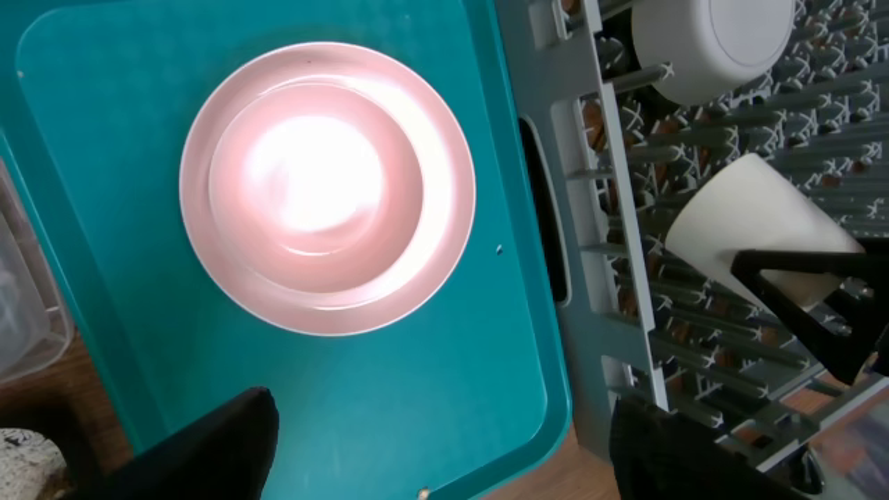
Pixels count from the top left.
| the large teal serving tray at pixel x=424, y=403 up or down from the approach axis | down |
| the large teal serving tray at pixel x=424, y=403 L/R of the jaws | left |
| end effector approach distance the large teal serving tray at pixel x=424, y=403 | 19.3 cm |
